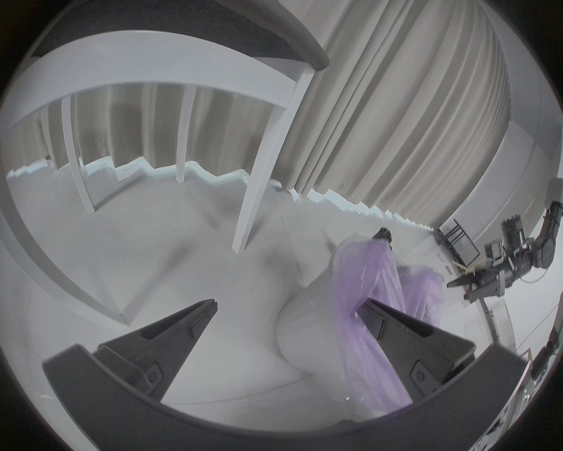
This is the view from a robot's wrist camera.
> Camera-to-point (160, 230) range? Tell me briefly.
About 13.9 inches from the camera.
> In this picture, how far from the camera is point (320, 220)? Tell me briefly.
Roughly 26.9 inches.
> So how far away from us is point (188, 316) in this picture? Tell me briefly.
2.5 inches or so.
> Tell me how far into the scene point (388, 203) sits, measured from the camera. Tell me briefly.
40.5 inches from the camera.
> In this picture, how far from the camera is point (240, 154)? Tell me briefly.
Somewhere near 23.5 inches.
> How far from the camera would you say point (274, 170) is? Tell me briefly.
It's about 27.6 inches away.
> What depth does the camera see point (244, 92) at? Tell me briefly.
I'd say 4.7 inches.
